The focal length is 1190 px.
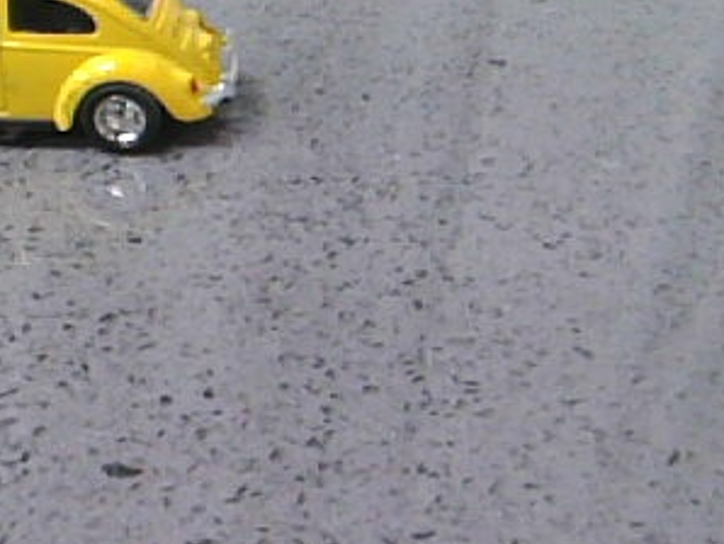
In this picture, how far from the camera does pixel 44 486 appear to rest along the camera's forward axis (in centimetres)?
18.2

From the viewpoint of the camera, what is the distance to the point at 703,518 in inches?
7.57

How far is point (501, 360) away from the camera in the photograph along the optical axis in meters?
0.220

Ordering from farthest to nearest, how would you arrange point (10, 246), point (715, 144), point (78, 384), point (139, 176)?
point (715, 144)
point (139, 176)
point (10, 246)
point (78, 384)

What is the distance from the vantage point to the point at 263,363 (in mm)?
213

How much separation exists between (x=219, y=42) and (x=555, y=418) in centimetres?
13.0

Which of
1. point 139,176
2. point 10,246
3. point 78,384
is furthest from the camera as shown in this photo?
point 139,176

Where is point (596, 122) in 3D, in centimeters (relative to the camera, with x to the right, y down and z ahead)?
(5.7, -3.6, 30.1)

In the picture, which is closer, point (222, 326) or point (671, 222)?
point (222, 326)

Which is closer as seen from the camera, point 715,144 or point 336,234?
point 336,234

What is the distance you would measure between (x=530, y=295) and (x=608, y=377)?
0.086ft

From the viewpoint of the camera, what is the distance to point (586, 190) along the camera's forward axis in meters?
0.274

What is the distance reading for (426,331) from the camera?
0.225 metres

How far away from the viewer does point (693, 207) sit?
271 millimetres

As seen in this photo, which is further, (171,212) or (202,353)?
(171,212)

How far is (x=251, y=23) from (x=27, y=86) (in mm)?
91

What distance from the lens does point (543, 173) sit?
278 mm

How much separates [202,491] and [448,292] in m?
0.073

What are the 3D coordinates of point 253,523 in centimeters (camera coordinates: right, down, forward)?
(-1.7, 3.9, 18.0)

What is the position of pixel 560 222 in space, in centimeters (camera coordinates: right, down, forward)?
(4.2, -1.0, 26.1)

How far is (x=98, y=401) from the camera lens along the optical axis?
200 mm

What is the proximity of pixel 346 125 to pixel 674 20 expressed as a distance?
120 millimetres

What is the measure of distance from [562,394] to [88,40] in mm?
126
